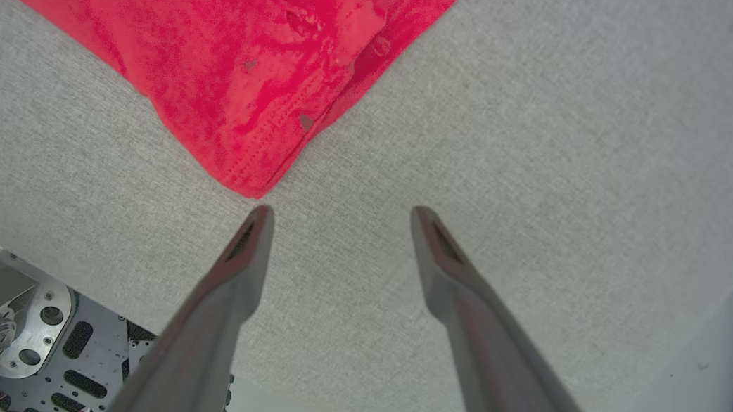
how far apart the point at (29, 272) and the point at (415, 346)
I need it in cm.
Answer:
They're about 41.4 cm apart.
Which one is deeper in the image, the point at (244, 203) or the point at (150, 69)?
Answer:
That's the point at (244, 203).
distance camera the point at (55, 81)
I need it in cm.
Answer:
Estimated at 15.0 cm.
For the point at (29, 272) and the point at (250, 32), which is farther from the camera?
Answer:
The point at (29, 272) is further away.
Could you estimate how far the point at (63, 187) is from the camera (cm)?
Answer:
Depth: 16.6 cm.
please estimate depth for the point at (415, 346)
I need it in cm.
Answer:
The point at (415, 346) sits about 22.4 cm away.
